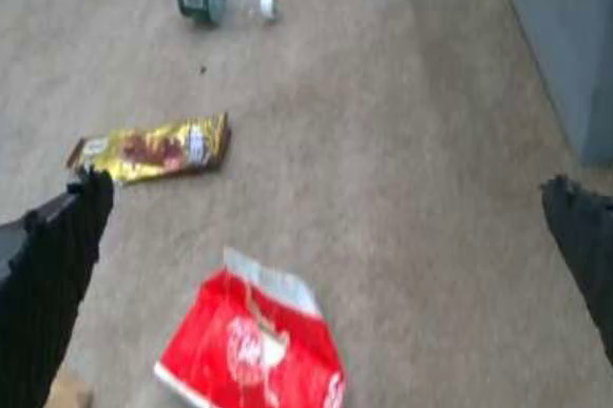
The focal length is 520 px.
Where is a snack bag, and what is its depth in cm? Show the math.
Position in the image: (183, 147)
Opposite edges: (66, 165), (227, 140)
Apparent span = √((227 - 66)² + (165 - 140)²) = 163 px
Physical span ≈ 20.9 cm
Depth = focal length · physical span / apparent span = 520 · 20.9 / 163 = 66.7 cm
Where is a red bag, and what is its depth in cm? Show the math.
Position in the image: (250, 357)
Opposite edges: (191, 307), (342, 403)
Apparent span = √((342 - 191)² + (403 - 307)²) = 179 px
Physical span ≈ 14.8 cm
Depth = focal length · physical span / apparent span = 520 · 14.8 / 179 = 43.0 cm
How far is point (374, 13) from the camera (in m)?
0.71
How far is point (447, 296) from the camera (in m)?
0.44
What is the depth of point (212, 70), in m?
0.72
